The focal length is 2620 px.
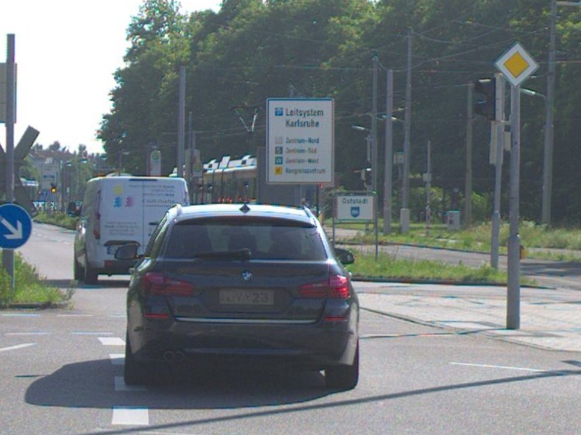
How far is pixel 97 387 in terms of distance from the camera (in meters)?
21.3

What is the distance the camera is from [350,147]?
73.8m

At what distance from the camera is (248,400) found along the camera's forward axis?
20.3 m

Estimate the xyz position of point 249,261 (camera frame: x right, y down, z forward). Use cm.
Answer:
(-31, 33, 1969)

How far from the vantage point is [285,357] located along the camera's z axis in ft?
64.0

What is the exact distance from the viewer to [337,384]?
2055cm

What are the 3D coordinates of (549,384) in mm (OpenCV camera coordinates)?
(2240, 1428, 22683)

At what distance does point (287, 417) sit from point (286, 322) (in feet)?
3.07

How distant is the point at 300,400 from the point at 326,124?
176 feet

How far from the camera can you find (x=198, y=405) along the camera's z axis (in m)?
19.9

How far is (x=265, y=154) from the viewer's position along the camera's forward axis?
73.7 m

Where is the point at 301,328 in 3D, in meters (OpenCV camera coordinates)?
(0.08, 0.82, 19.57)

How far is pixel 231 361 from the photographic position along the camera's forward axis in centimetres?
1953

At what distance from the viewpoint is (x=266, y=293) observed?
19542 millimetres

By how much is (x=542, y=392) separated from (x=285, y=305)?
2.95m

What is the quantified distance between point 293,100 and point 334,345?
54451 mm
